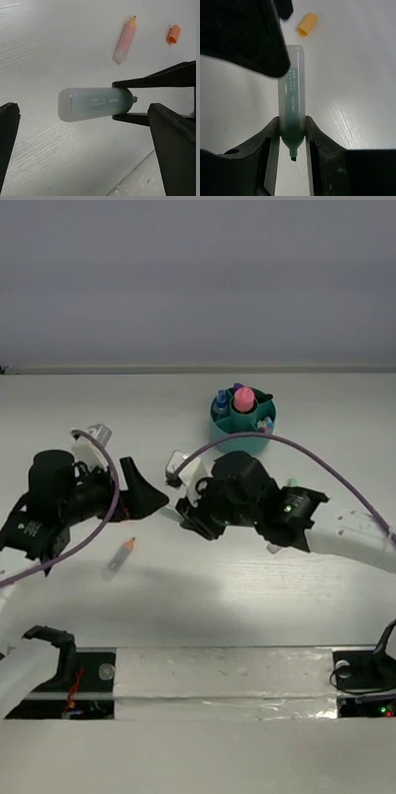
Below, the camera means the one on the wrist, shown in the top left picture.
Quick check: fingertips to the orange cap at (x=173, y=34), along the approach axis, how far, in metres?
Approximately 0.337 metres

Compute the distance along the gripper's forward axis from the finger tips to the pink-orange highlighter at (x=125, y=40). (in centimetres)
Approximately 25.2 centimetres

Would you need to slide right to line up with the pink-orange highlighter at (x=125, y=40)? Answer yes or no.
Yes

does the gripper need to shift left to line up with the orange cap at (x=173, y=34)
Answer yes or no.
No

